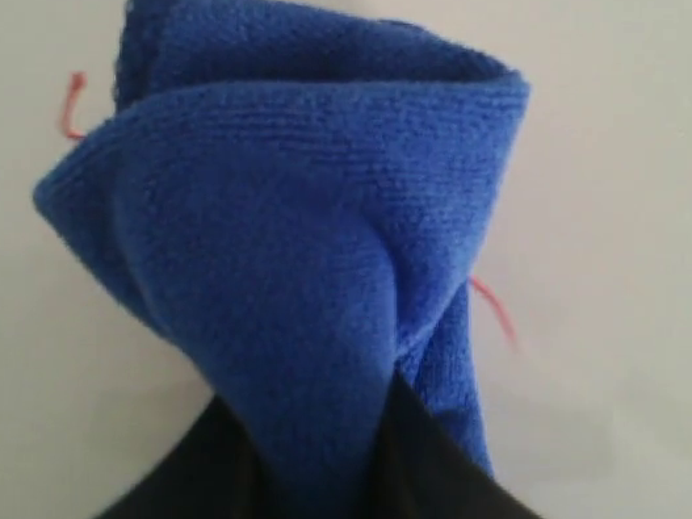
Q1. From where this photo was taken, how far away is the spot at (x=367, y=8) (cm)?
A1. 14.0 cm.

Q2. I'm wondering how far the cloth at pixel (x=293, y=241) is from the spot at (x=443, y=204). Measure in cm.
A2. 2.3 cm.

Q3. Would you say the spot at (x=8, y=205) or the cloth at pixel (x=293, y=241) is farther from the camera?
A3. The spot at (x=8, y=205).

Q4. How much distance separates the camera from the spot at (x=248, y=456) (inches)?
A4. 3.3 in.

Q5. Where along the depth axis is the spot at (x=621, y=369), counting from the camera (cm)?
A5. 14.0 cm.

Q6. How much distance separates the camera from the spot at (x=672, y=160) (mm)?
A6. 141 mm.

